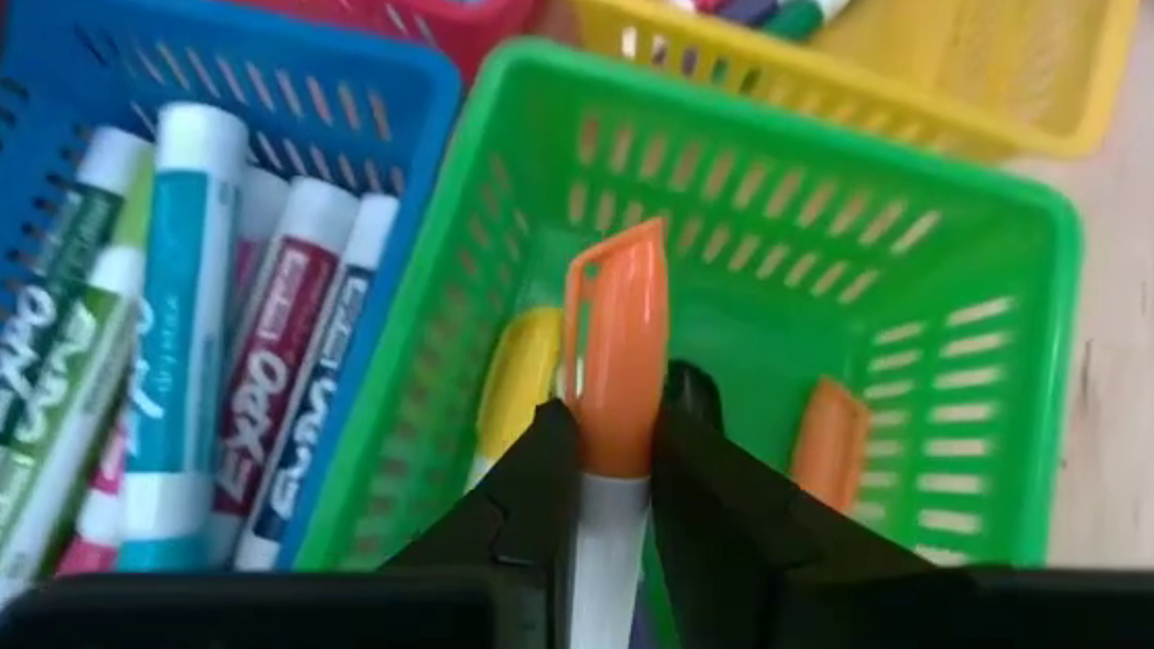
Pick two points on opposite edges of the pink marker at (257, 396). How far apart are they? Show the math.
Physical size ~ 8.4 cm
Edge pixels: (209, 535), (332, 184)
Size in the image = sqrt((332 - 209)**2 + (535 - 184)**2) = 372 px
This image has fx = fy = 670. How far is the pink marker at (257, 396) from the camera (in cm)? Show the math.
Depth = focal length * physical size / size in the image = 670 * 8.4 / 372 = 15.1 cm
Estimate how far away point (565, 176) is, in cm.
15.3
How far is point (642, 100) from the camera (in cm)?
12.7
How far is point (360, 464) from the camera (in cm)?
11.0
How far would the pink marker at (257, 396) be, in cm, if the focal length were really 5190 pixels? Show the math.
Depth = focal length * physical size / size in the image = 5190 * 8.4 / 372 = 117.2 cm
